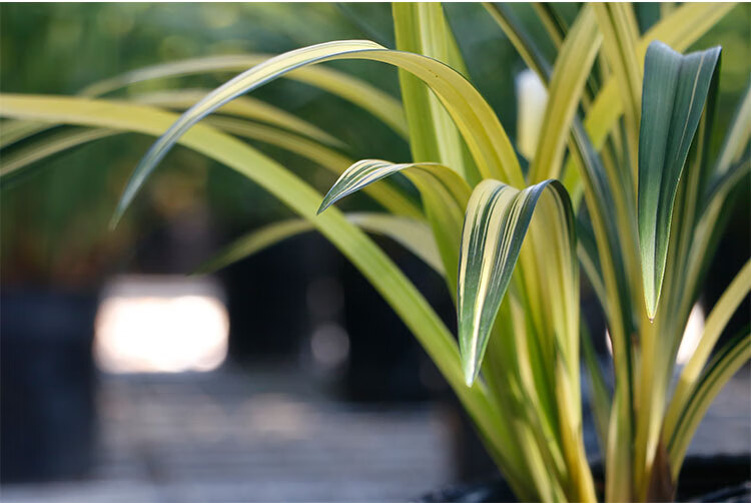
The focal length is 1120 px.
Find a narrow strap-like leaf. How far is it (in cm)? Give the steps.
Pixel: (422, 67)
Edge pixels: (157, 139), (488, 106)
Size in pixels = √((488 - 157)² + (139 - 106)²) = 333 px
Real size ≈ 19.0 cm
Distance from the camera = focal length · real size / size in pixels = 1120 · 19.0 / 333 = 63.9 cm
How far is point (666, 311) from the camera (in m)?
0.745
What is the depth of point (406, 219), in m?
0.825
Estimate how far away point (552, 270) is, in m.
0.729
